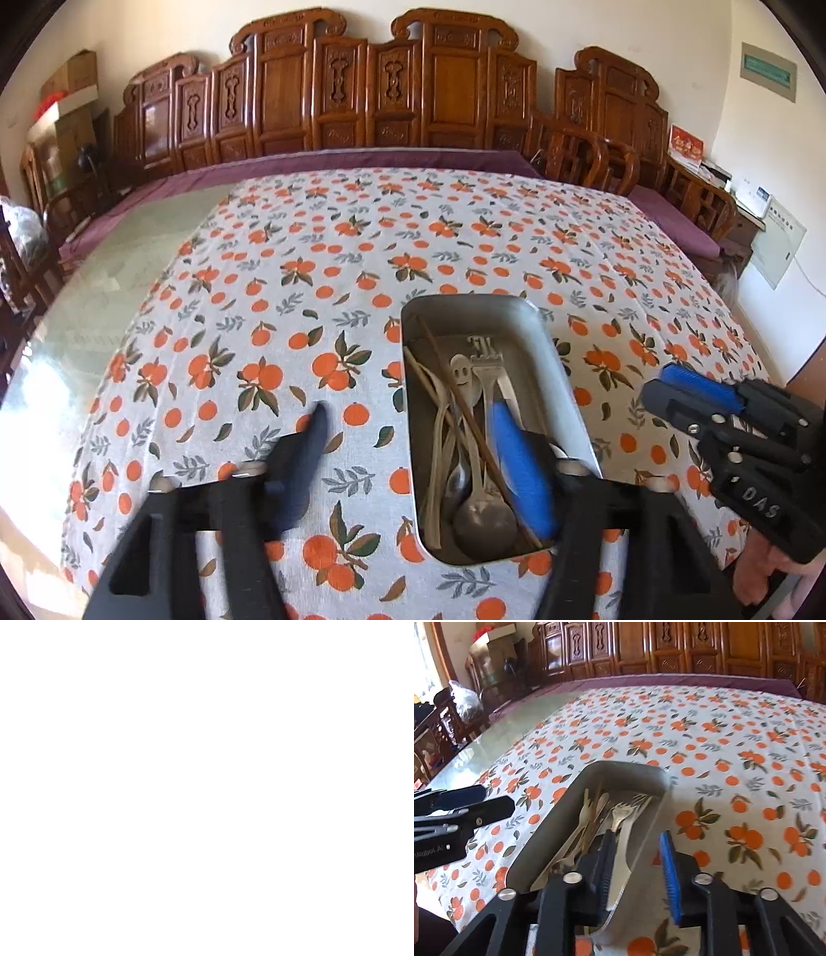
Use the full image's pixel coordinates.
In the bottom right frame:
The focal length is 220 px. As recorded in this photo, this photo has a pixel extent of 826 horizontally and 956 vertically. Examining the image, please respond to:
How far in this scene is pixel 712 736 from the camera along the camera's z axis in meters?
0.381

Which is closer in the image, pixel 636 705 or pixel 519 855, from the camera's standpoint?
pixel 519 855

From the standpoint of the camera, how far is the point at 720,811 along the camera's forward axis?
25.7 cm

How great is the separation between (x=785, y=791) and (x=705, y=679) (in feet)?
3.127

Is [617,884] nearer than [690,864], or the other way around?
[690,864]

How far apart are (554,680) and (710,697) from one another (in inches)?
60.45

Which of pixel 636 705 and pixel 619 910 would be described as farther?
pixel 636 705

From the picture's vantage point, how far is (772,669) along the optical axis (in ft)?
2.756

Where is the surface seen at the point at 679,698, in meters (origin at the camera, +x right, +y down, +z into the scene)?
(0.160, -0.247, 0.543)

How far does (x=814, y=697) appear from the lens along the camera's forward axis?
0.576m

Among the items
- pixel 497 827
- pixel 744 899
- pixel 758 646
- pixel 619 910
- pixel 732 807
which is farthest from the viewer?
pixel 758 646

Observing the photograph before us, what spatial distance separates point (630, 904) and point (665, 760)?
24.4 cm

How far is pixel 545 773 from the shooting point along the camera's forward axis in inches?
16.11

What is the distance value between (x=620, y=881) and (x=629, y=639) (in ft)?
4.745

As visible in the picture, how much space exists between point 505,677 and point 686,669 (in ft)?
4.981

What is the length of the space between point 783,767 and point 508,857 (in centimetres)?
44.8

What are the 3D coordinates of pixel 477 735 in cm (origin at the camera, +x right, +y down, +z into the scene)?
(-117.9, -42.1, 146.7)

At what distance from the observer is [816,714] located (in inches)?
14.56

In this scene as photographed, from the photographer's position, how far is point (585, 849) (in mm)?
242

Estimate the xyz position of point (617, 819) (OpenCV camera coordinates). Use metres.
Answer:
(-0.003, 0.036, 0.254)

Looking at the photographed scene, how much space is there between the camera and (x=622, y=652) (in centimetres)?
124.3

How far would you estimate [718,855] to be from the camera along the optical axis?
21.4 cm

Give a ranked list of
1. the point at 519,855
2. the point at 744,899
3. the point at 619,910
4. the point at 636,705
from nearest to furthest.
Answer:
the point at 744,899 < the point at 619,910 < the point at 519,855 < the point at 636,705
